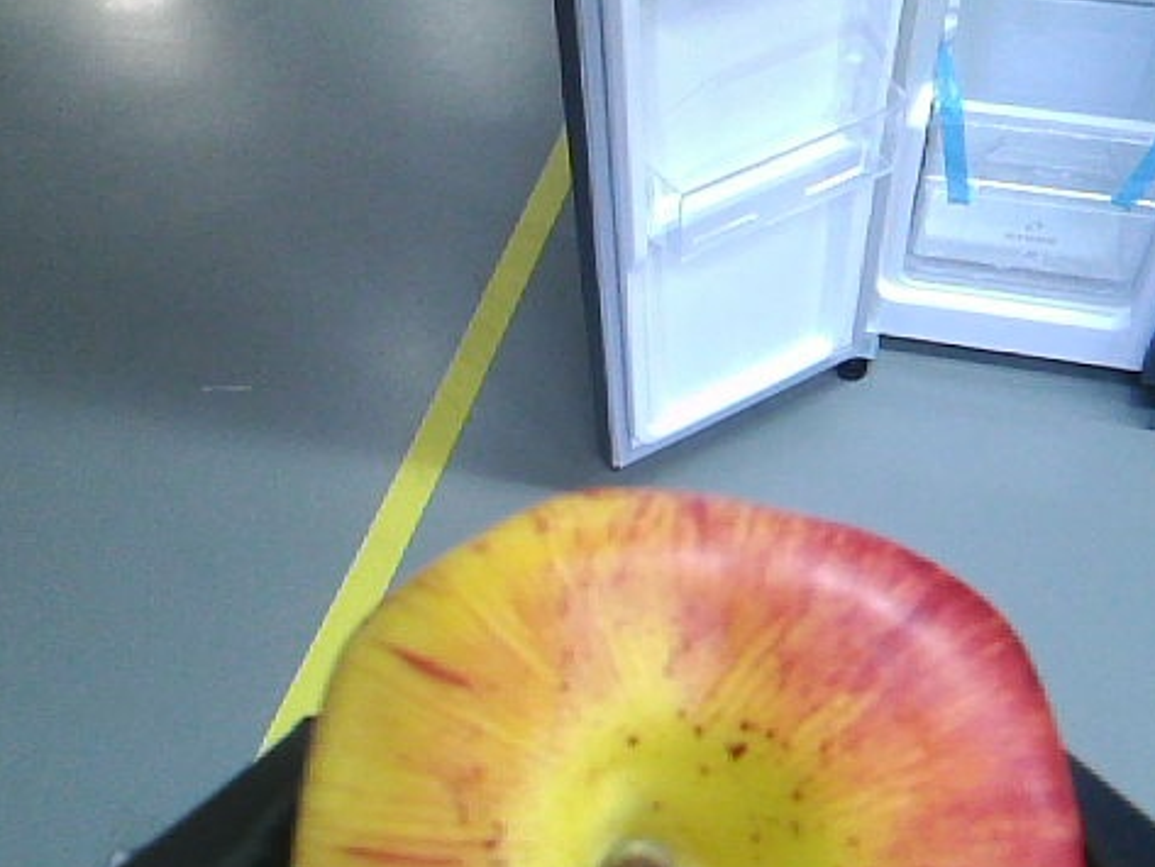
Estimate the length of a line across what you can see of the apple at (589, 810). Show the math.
Actual size ≈ 5.9 cm
Endpoints: (301, 810), (1078, 810)
Size in the image = 1078 - 301 = 777 px
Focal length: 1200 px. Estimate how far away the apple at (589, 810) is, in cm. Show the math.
Depth = focal length * actual size / size in the image = 1200 * 5.9 / 777 = 9.1 cm
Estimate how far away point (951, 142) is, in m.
1.43
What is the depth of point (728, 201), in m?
1.19
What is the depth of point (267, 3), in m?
2.26
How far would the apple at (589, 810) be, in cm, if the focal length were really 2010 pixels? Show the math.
Depth = focal length * actual size / size in the image = 2010 * 5.9 / 777 = 15.3 cm
